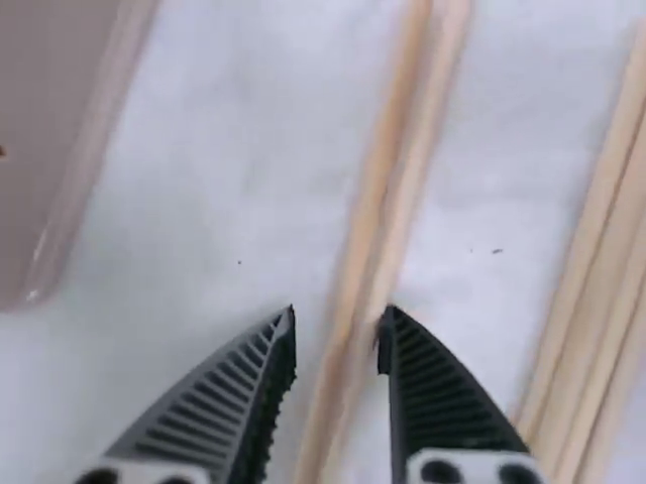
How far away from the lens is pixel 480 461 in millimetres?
77

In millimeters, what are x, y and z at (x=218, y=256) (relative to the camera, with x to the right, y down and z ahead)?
(-32, 4, 139)

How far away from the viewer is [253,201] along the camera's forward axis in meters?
0.134

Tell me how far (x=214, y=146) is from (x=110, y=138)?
0.031 meters

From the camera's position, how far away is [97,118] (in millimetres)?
131

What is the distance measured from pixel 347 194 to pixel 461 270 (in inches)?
1.62

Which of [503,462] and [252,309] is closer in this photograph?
[503,462]

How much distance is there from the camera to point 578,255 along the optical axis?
12.9cm

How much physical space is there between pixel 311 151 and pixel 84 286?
0.084 meters

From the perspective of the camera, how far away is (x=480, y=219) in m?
0.132

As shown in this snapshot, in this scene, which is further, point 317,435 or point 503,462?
point 317,435

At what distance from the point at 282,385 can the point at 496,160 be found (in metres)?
0.084

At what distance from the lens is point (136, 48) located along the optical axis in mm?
126

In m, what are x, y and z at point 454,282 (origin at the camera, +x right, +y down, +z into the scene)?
(0.039, 0.012, 0.137)

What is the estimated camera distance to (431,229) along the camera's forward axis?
0.441ft

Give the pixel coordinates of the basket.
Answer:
(50, 152)

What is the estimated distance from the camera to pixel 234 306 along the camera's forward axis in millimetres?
143

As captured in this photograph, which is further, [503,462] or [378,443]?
[378,443]
